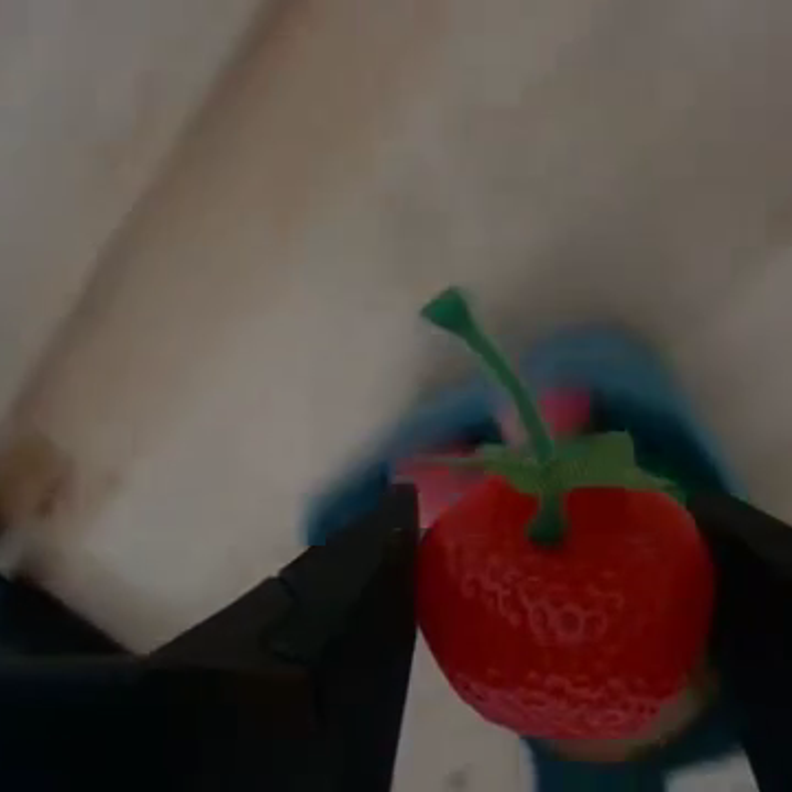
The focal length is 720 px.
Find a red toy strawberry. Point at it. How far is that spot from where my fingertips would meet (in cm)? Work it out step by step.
Where the fingertips would meet: pixel (554, 527), depth ~ 11.0 cm
Red toy strawberry: pixel (564, 570), depth ~ 8.4 cm
Forward = object depth - fingertip depth = 8.4 - 11.0 = -2.6 cm
Right of the fingertips ~ -0.1 cm
Down from the fingertips ~ 0.1 cm
Distance = sqrt(forward**2 + right**2 + down**2) = sqrt((-2.6)**2 + (-0.1)**2 + 0.1**2) = 2.6 cm
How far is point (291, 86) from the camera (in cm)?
18.5
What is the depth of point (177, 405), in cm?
23.9
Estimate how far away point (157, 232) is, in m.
0.210
